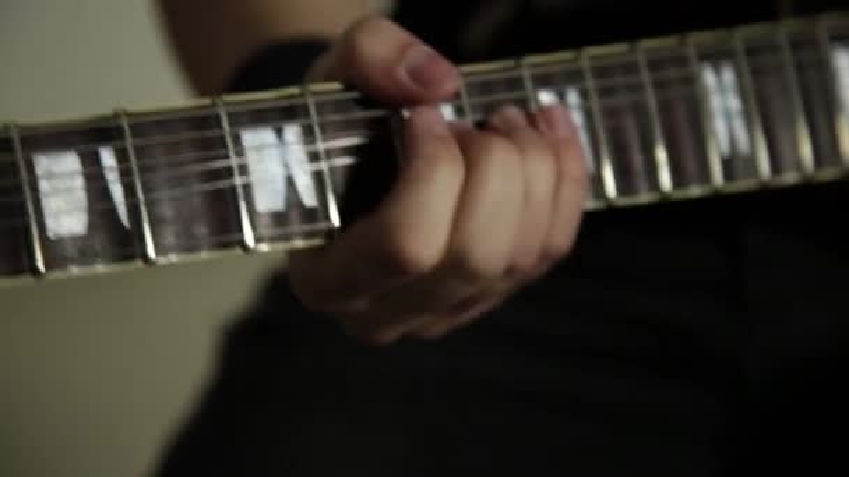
<question>How far into the scene is the white block fret inlay seen at (726, 109), counting from the camera, in inches?</question>
<answer>roughly 21.8 inches</answer>
<question>what depth is point (416, 130) at
Report lengths in inches.</question>
<answer>roughly 18.7 inches</answer>
<question>Estimate the camera's range to point (562, 303). Report lengths in inches.</question>
<answer>roughly 23.0 inches</answer>
<question>What's the camera's distance to point (589, 239), in inches?</question>
<answer>roughly 23.8 inches</answer>
<question>What distance separates point (589, 239) from the white block fret inlay seen at (726, 109), in inches?</question>
<answer>roughly 3.2 inches</answer>
<question>Please estimate how far point (562, 303) lies from point (536, 73). Report lengths in inches.</question>
<answer>roughly 4.2 inches</answer>
<question>Estimate how far from the lens point (536, 73) is. Report lengths in inches.</question>
<answer>roughly 20.3 inches</answer>
